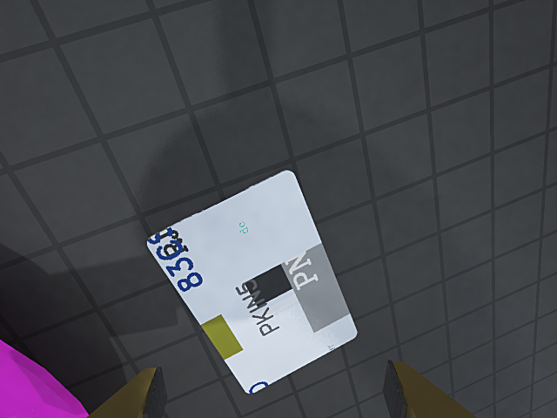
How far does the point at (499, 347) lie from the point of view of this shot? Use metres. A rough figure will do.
0.21 metres.
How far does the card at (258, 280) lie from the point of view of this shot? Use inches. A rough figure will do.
6 inches.
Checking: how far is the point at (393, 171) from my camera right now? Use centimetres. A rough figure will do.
14 centimetres.
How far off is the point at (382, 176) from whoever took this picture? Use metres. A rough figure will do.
0.14 metres.
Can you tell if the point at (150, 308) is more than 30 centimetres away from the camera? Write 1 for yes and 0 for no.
0
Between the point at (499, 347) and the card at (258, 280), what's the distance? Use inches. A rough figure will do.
6 inches.
